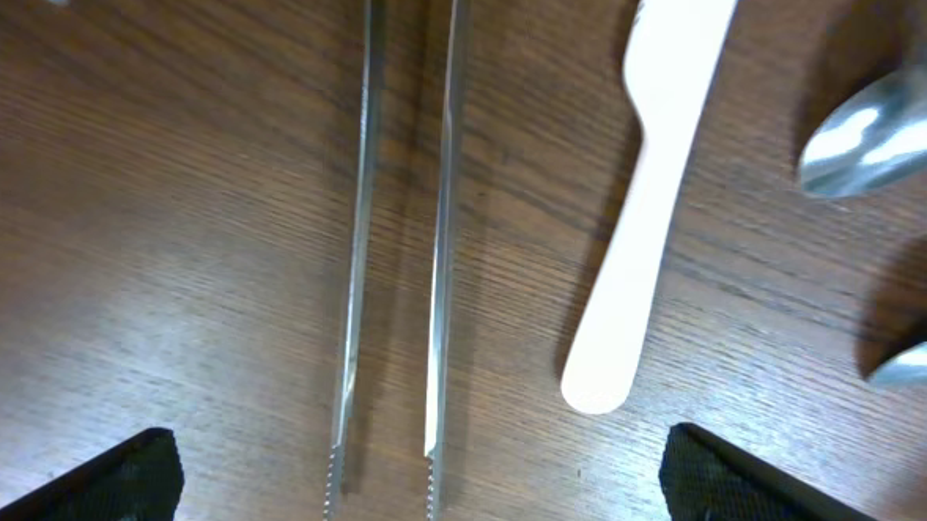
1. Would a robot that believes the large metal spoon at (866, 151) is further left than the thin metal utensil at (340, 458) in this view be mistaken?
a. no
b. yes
b
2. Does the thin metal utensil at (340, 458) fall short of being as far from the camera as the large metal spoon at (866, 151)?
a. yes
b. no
b
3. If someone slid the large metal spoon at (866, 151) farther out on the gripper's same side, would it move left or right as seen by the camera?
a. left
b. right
b
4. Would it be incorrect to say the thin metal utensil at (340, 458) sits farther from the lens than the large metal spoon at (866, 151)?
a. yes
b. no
b
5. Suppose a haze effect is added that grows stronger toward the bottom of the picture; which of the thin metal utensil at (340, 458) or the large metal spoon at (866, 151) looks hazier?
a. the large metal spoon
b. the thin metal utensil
b
